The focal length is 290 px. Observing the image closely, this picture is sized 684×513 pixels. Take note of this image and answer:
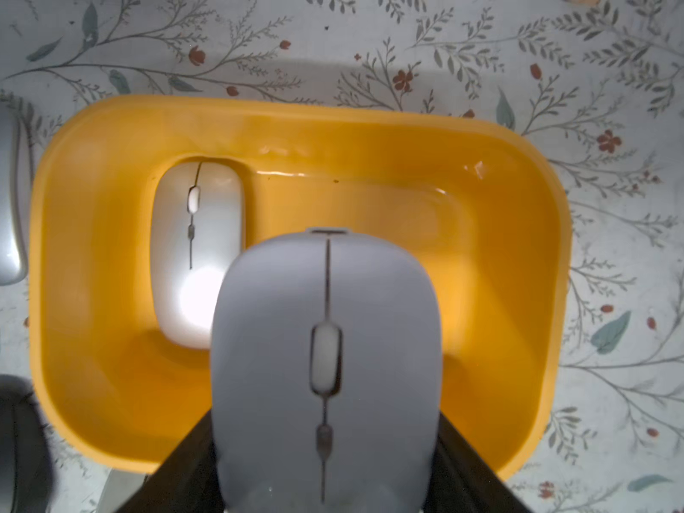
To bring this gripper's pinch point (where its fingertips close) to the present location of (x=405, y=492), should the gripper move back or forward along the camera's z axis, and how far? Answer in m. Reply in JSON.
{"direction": "back", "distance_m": 0.023}

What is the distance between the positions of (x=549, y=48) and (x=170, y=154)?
9.75 inches

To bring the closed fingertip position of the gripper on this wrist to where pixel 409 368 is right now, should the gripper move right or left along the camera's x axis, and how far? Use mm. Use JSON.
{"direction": "right", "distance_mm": 20}

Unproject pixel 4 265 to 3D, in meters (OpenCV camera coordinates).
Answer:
(-0.217, 0.005, 0.171)

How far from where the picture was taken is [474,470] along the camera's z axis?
70 mm

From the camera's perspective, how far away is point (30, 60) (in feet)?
0.590

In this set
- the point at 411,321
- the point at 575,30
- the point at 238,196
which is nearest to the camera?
the point at 411,321

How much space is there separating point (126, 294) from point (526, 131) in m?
0.274

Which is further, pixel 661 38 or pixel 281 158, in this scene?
pixel 661 38

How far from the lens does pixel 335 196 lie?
0.189 meters

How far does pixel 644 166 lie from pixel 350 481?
10.22 inches

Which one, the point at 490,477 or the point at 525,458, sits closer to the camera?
the point at 490,477

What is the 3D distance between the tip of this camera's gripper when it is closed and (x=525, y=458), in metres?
0.108

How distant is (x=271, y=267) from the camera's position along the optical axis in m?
0.065

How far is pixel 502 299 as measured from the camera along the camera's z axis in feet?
0.553

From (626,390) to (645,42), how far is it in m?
0.216

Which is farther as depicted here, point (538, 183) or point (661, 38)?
point (661, 38)

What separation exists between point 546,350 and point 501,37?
7.13 inches

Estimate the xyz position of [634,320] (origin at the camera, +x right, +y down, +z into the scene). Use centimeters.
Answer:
(19.9, 4.1, 20.9)

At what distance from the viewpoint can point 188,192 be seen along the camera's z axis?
166 mm

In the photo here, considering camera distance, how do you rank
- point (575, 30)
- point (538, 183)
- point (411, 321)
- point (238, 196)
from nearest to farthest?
1. point (411, 321)
2. point (538, 183)
3. point (238, 196)
4. point (575, 30)

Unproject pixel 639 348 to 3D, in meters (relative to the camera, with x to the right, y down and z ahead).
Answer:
(0.204, 0.059, 0.211)

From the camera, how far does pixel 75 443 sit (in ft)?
0.442

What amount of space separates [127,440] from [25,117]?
21.1 centimetres

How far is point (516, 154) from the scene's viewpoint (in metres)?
0.135

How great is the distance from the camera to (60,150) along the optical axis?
0.122 meters

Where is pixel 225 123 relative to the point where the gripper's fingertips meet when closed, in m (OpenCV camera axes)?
(-0.051, -0.108, 0.037)
